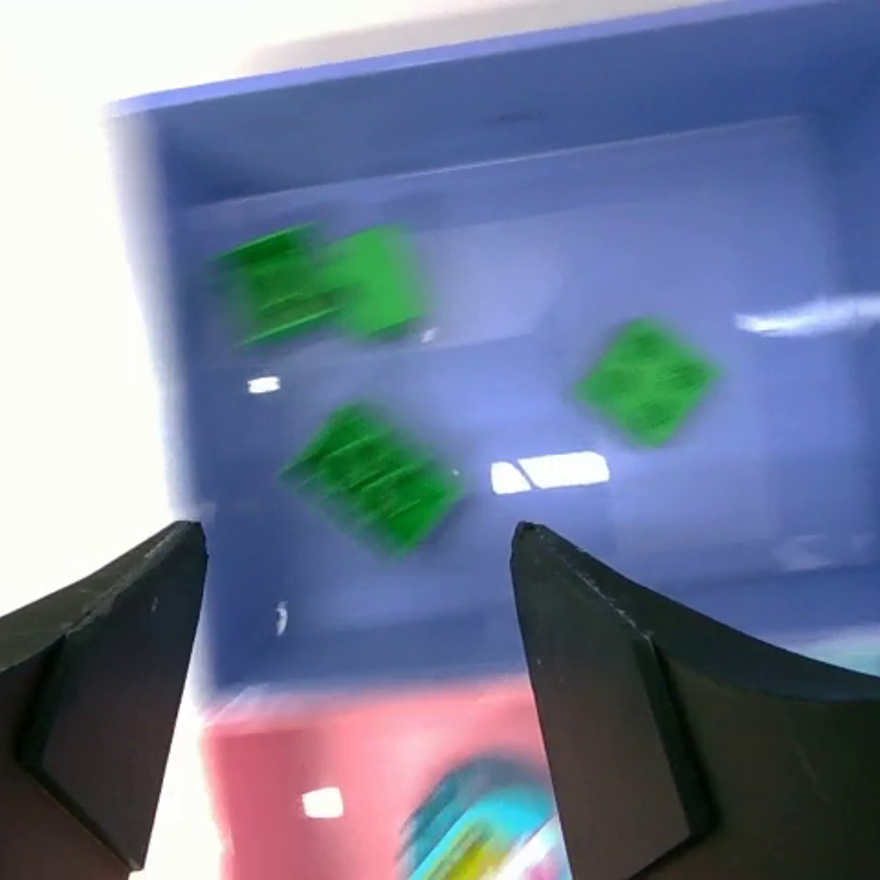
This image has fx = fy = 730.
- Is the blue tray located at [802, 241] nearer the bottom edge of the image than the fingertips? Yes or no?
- no
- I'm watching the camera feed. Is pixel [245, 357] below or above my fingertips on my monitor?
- above
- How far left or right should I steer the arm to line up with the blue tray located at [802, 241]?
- 156 mm to the right
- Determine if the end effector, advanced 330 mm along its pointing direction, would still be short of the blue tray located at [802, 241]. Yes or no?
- no
